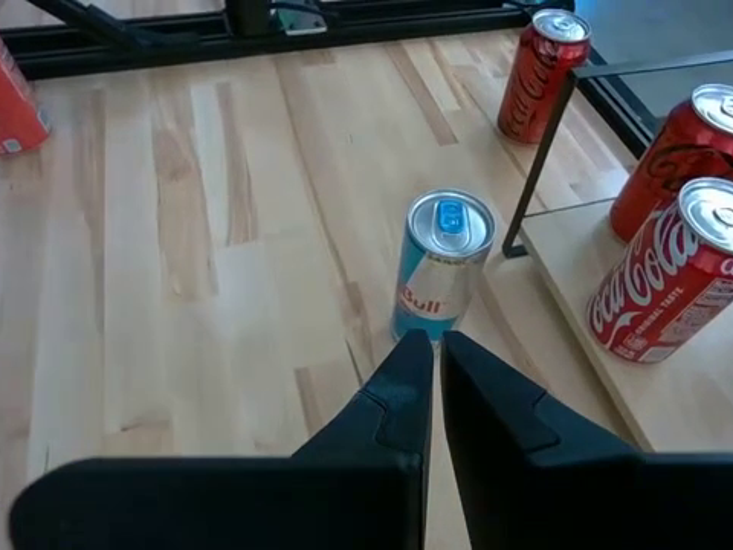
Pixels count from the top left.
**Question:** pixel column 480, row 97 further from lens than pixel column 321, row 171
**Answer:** yes

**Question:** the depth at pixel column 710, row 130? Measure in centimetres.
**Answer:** roughly 29.6 cm

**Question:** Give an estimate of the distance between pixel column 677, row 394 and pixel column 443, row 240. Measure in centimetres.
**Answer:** roughly 19.9 cm

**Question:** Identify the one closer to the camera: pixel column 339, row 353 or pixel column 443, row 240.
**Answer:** pixel column 443, row 240

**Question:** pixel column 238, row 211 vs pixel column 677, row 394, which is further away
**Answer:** pixel column 238, row 211

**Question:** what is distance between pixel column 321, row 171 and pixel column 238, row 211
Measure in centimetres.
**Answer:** roughly 9.0 cm

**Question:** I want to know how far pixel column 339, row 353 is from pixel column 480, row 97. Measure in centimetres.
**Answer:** roughly 36.6 cm

